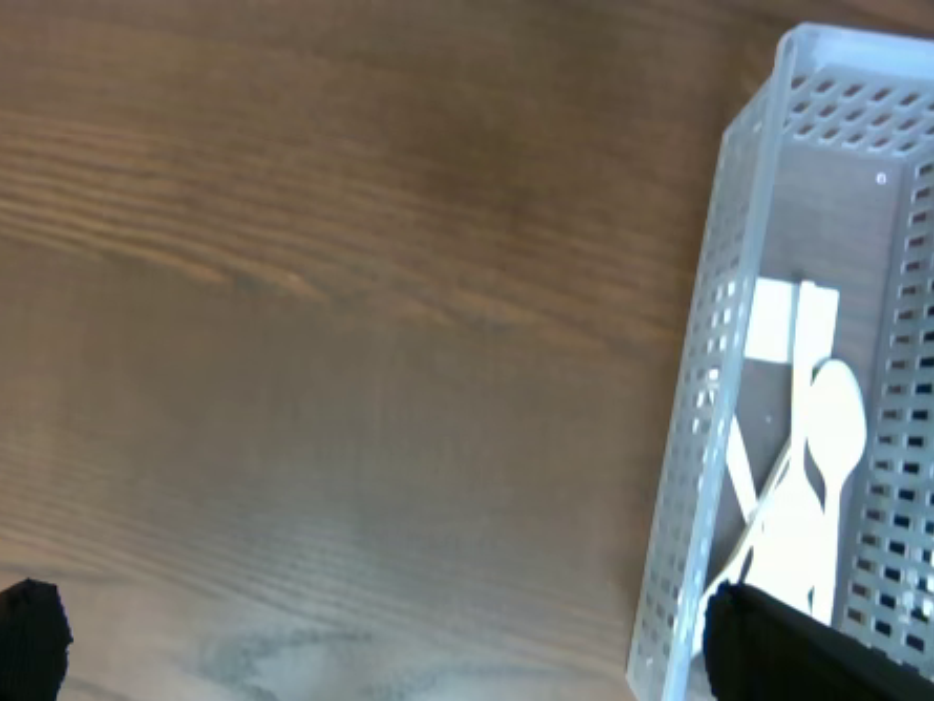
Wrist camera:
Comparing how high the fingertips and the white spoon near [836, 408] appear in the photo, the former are lower.
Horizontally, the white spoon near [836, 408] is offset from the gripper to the right.
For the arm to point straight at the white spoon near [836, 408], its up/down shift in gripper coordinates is 104 mm down.
